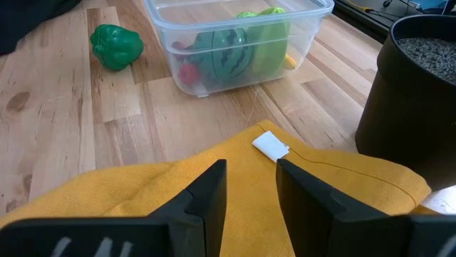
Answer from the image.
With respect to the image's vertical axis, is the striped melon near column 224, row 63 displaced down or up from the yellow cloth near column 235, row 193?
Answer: up
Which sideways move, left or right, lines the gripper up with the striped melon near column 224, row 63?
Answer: left
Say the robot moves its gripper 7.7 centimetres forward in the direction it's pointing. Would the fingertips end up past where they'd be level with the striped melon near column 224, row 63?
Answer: no
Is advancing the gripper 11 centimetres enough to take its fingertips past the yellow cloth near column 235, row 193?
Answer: yes
